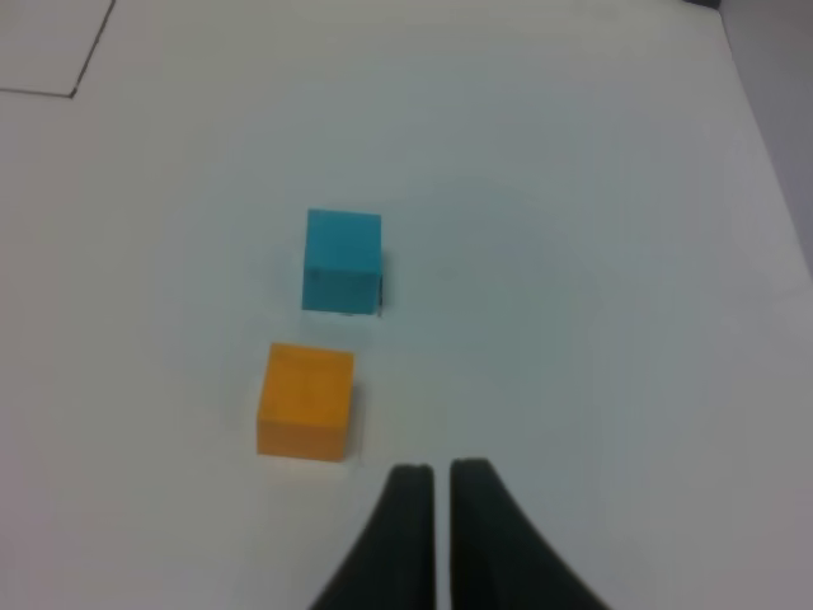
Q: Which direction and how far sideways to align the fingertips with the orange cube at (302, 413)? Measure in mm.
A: Close to 49 mm left.
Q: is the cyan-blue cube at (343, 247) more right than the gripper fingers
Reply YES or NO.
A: NO
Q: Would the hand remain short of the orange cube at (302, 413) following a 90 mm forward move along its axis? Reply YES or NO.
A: YES
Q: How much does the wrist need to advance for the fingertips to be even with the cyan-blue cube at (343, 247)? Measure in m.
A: The cyan-blue cube at (343, 247) is 0.28 m ahead.
